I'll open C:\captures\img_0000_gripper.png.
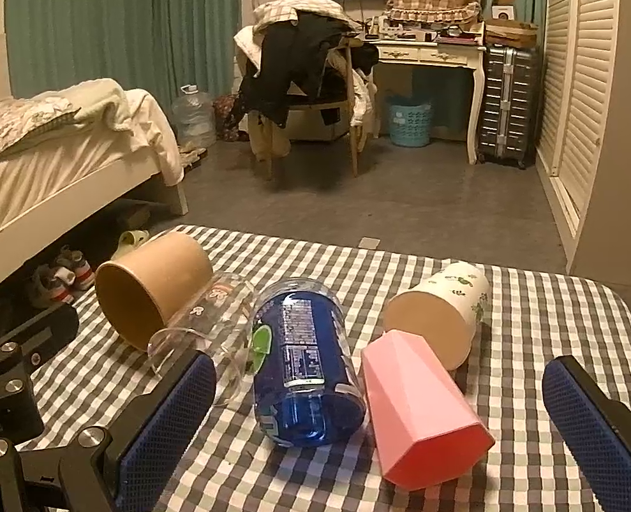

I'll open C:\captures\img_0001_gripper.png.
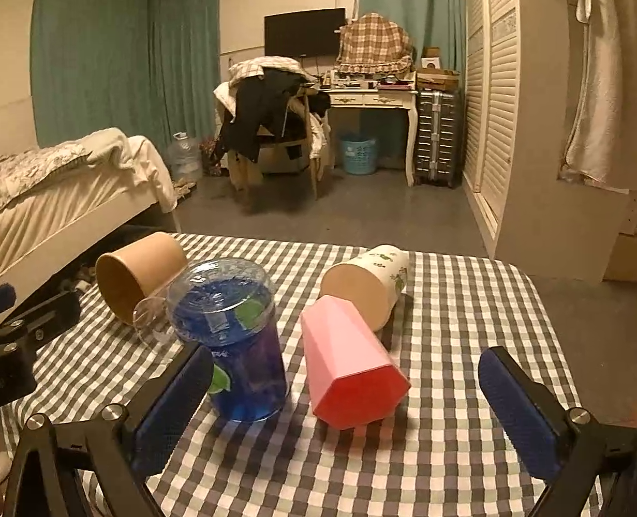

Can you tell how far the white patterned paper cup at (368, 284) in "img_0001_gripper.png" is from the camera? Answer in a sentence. From where the picture was taken, the white patterned paper cup at (368, 284) in "img_0001_gripper.png" is about 0.9 ft away.
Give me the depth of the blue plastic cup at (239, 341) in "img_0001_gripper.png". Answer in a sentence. The distance from the camera to the blue plastic cup at (239, 341) in "img_0001_gripper.png" is 0.6 ft.
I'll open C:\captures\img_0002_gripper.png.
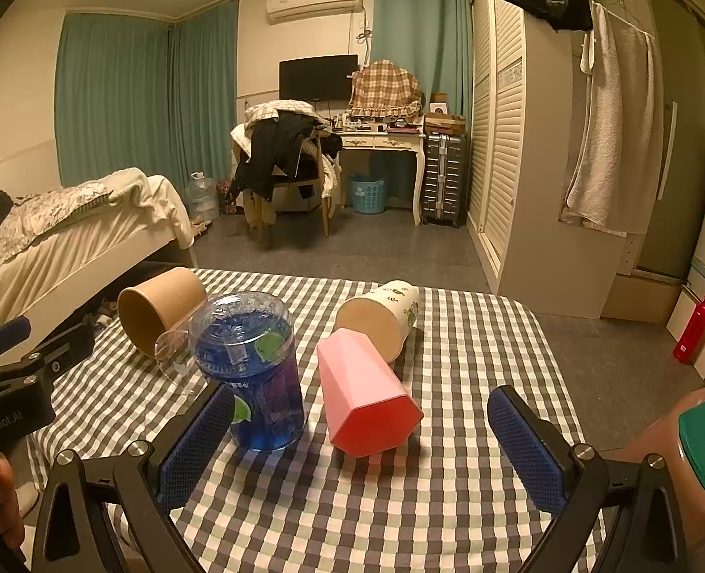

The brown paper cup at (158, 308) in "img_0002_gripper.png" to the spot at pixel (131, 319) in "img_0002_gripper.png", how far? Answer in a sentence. The 3D distance between the brown paper cup at (158, 308) in "img_0002_gripper.png" and the spot at pixel (131, 319) in "img_0002_gripper.png" comes to 0.3 ft.
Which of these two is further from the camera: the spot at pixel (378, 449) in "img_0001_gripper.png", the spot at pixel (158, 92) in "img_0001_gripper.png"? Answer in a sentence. When the spot at pixel (378, 449) in "img_0001_gripper.png" and the spot at pixel (158, 92) in "img_0001_gripper.png" are compared by camera distance, the farther is the spot at pixel (158, 92) in "img_0001_gripper.png".
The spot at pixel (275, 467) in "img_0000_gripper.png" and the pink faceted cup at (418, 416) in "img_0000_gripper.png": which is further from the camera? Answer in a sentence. Of the pair the spot at pixel (275, 467) in "img_0000_gripper.png" and the pink faceted cup at (418, 416) in "img_0000_gripper.png", the one farther out is the spot at pixel (275, 467) in "img_0000_gripper.png".
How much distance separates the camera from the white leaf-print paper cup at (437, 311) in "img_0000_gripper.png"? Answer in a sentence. Relative to the camera, the white leaf-print paper cup at (437, 311) in "img_0000_gripper.png" sits at a depth of 0.9 ft.
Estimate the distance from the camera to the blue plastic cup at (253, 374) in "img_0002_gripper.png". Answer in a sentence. Seen from the camera, the blue plastic cup at (253, 374) in "img_0002_gripper.png" lies at a depth of 0.6 ft.
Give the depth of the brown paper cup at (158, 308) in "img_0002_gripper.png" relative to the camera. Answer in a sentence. From where the picture was taken, the brown paper cup at (158, 308) in "img_0002_gripper.png" is about 0.9 ft away.
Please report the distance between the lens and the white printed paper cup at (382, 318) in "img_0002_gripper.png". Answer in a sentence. Along the camera's viewing axis, the white printed paper cup at (382, 318) in "img_0002_gripper.png" is 0.9 ft out.
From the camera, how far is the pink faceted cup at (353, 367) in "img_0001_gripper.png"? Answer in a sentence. The pink faceted cup at (353, 367) in "img_0001_gripper.png" lies at roughly 0.6 ft from the camera.
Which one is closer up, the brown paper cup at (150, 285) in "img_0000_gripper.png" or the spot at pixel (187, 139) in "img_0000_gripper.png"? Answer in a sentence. Of the spot at pixel (187, 139) in "img_0000_gripper.png" and the brown paper cup at (150, 285) in "img_0000_gripper.png", the one nearer the lens is the brown paper cup at (150, 285) in "img_0000_gripper.png".
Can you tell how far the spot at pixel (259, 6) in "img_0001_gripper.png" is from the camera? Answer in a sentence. The distance from the camera to the spot at pixel (259, 6) in "img_0001_gripper.png" comes out to 7.4 ft.
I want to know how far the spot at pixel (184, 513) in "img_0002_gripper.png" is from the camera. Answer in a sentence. From where the picture was taken, the spot at pixel (184, 513) in "img_0002_gripper.png" is about 0.5 ft away.
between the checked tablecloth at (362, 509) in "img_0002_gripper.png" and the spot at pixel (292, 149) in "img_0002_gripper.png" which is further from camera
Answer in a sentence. Comparing how far the checked tablecloth at (362, 509) in "img_0002_gripper.png" and the spot at pixel (292, 149) in "img_0002_gripper.png" are from the camera, the farther is the spot at pixel (292, 149) in "img_0002_gripper.png".
